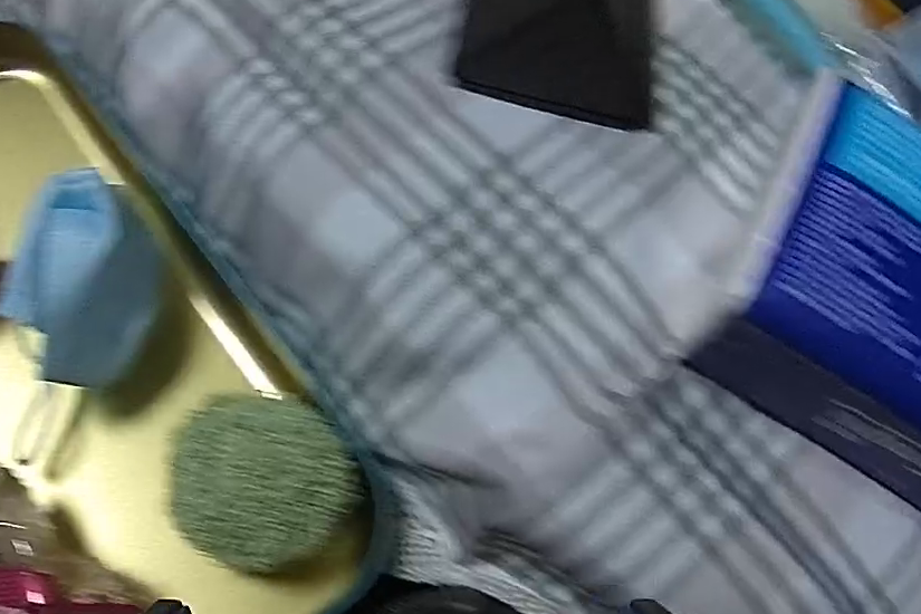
Q1. If the camera wanted to lean toward the blue face mask at [83, 279], which way would it lean, left or right?
A1. Left.

Q2. If the blue face mask at [83, 279] were nudged slightly to the right in the image, would the gap between it and the green knitted ball at [264, 476] in the photo shrink?
A2. Yes.

